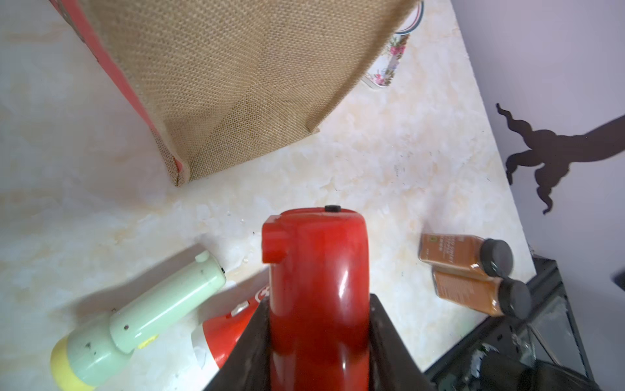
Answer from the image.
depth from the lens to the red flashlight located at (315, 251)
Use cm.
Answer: Roughly 6.4 cm
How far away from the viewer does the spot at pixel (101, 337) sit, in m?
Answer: Roughly 0.165 m
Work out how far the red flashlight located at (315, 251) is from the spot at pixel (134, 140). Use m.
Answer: Roughly 0.254 m
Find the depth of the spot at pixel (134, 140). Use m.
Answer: Roughly 0.225 m
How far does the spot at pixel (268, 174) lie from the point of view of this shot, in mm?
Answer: Roughly 274 mm
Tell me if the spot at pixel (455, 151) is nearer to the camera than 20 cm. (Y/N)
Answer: N
